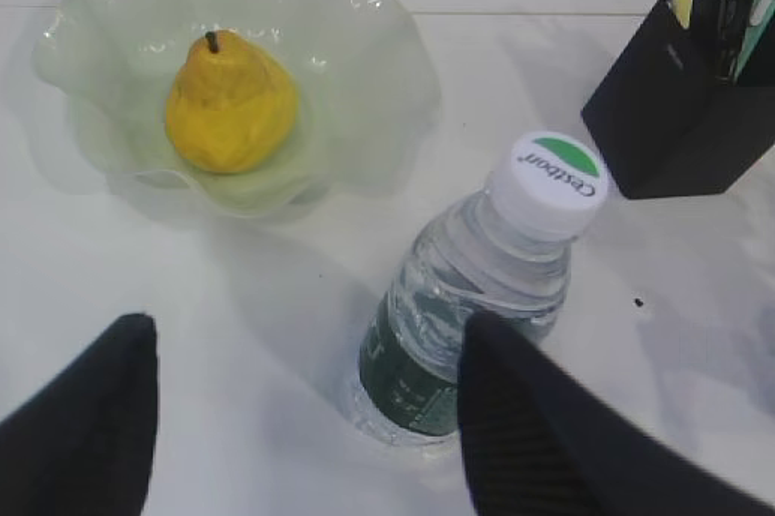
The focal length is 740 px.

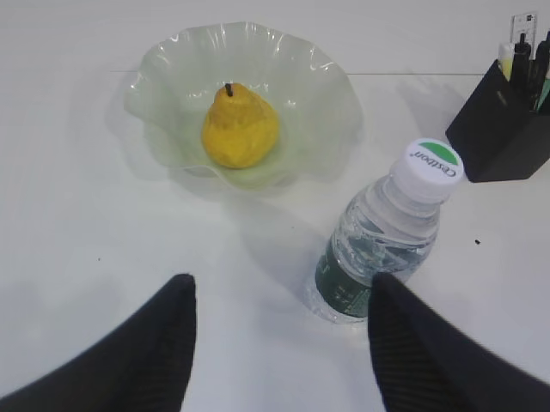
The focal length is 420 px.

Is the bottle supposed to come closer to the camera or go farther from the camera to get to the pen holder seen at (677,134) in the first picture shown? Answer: farther
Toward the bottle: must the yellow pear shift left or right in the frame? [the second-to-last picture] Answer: right
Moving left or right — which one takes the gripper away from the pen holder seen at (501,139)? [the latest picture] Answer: left
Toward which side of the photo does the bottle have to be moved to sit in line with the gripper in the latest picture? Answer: left
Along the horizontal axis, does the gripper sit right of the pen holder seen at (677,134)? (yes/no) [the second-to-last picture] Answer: no
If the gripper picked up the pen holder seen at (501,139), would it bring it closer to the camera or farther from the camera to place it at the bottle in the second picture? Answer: closer
